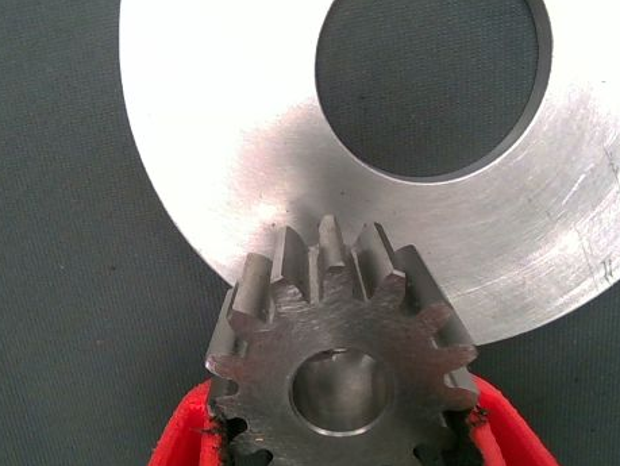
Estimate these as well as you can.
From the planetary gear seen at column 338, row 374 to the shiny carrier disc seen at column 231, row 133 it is 6.1 cm.
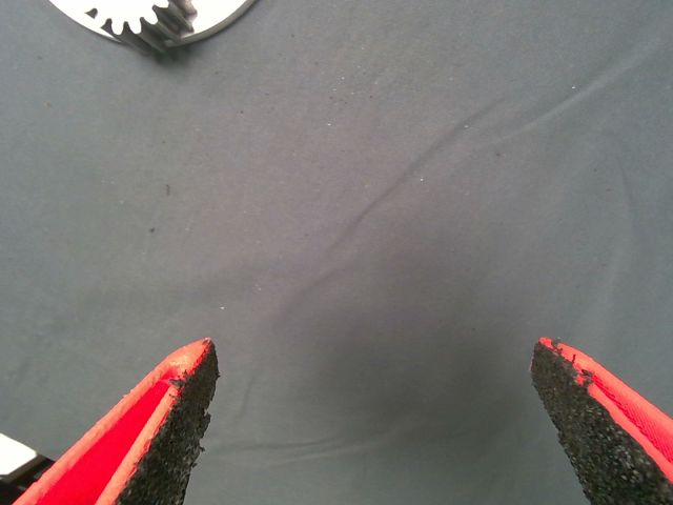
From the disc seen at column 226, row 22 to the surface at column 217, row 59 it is 1.7 cm.
